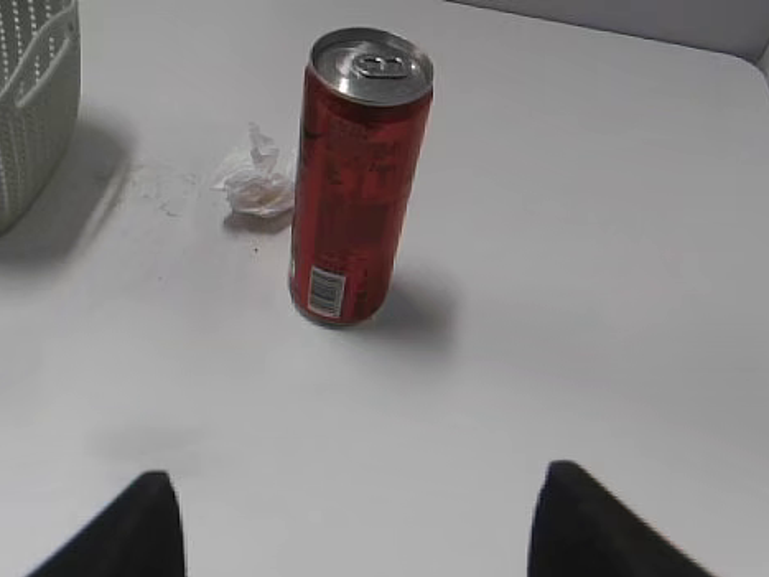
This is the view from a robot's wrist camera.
What advance is still needed to bring the fingertips level with the can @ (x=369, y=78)? I need it in mm. Digits only. 260
What advance is still needed to bring the fingertips level with the tissue @ (x=252, y=173)? I need it in mm. Digits only. 363
can u tell if the tissue @ (x=252, y=173) is left or right of gripper left
Move the end effector until it points at the can — how far in each direction, sideways and vertical? I need it in mm. Digits only. Positive means right and down. 8, -42
